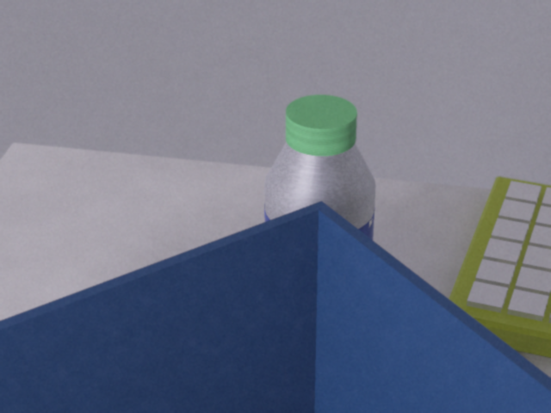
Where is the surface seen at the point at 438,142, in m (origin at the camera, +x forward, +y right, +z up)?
(2.099, 0.278, 0.109)

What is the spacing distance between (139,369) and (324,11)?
217.3 cm

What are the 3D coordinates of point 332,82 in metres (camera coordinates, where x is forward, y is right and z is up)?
(2.286, 0.106, 0.231)

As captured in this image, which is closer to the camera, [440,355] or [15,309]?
[440,355]

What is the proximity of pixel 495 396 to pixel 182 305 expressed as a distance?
11.3 cm

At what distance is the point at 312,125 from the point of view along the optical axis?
50.6 centimetres

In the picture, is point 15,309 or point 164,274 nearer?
point 164,274

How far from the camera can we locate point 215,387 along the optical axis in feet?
1.509

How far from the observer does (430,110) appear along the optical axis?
2.194 meters

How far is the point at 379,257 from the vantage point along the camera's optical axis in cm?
42.2

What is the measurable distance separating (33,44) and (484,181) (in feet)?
3.163

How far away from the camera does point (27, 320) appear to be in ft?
1.294

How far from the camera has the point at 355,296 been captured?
44.4 cm

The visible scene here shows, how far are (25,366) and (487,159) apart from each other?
1710 mm

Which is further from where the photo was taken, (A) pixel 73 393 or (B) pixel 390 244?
(B) pixel 390 244

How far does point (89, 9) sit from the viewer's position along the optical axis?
256.2 cm

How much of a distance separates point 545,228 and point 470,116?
1578 millimetres

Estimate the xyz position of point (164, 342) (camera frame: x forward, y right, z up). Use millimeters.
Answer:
(434, -39, -48)

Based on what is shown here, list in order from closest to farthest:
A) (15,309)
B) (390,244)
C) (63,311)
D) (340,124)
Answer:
(63,311), (340,124), (15,309), (390,244)

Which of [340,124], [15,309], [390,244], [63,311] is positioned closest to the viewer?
[63,311]

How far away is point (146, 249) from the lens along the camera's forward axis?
0.635 m

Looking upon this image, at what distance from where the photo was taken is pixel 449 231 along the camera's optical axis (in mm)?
648

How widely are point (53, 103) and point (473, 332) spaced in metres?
1.901
